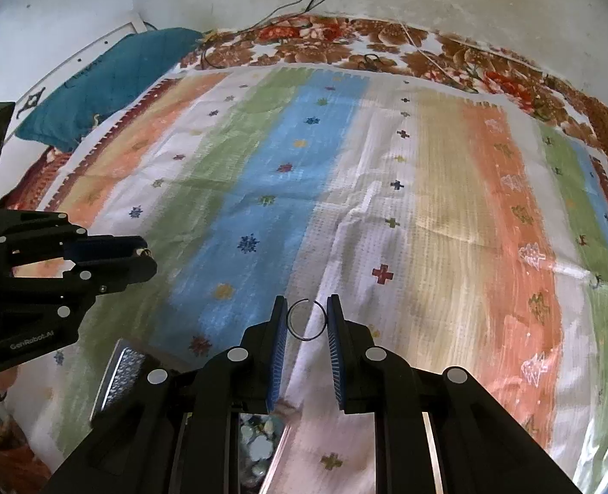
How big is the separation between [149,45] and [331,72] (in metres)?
0.633

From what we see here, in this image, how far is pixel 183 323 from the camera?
0.752ft

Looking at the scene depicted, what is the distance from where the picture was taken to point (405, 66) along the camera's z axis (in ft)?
1.577

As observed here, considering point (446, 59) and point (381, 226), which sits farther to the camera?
point (446, 59)

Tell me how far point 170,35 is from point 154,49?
0.290 ft

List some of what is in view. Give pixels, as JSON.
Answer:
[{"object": "thin wire hoop", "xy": [306, 319]}]

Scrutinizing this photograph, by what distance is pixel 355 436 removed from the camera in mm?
160

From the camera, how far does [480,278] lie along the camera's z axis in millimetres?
219

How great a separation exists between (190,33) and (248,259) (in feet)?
2.985

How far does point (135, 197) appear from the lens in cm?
32.9

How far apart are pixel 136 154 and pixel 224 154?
198mm

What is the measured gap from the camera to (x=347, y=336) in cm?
8.9

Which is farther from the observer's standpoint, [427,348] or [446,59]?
[446,59]

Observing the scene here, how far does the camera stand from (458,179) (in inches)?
11.41

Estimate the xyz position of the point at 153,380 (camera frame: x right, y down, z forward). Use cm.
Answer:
(-4.5, 4.0, 6.2)

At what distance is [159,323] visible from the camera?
0.749ft

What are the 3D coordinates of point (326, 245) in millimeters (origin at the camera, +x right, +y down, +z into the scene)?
(22, -1, 258)

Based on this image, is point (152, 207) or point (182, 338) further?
point (152, 207)
